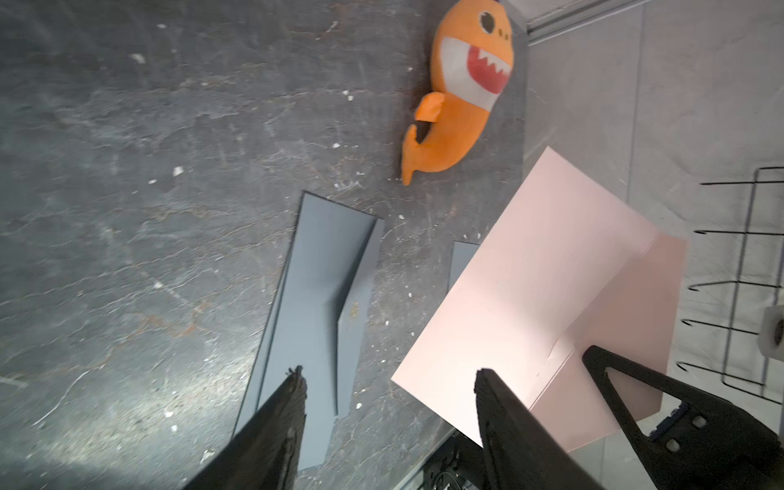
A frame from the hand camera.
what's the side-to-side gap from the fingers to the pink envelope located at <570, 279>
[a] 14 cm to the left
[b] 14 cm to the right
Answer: b
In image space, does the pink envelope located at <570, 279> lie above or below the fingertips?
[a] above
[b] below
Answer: a
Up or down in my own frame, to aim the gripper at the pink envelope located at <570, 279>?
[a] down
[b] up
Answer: a
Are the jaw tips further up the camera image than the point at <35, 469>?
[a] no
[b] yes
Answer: b
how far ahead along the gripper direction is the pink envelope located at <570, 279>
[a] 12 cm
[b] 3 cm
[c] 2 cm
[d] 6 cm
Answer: a
